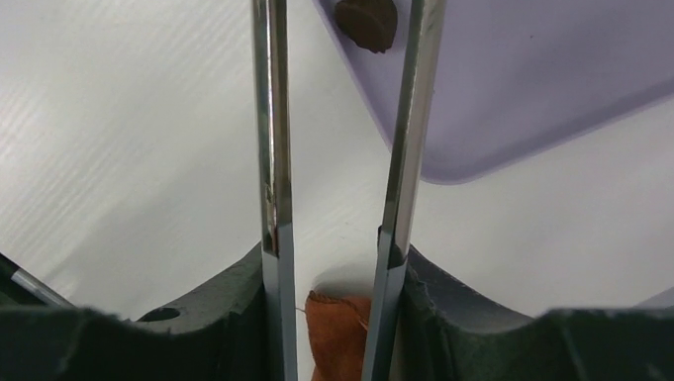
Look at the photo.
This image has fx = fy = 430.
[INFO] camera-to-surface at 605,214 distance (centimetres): 24.8
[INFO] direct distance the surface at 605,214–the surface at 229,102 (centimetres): 22.5
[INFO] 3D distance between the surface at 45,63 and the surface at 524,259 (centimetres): 29.9
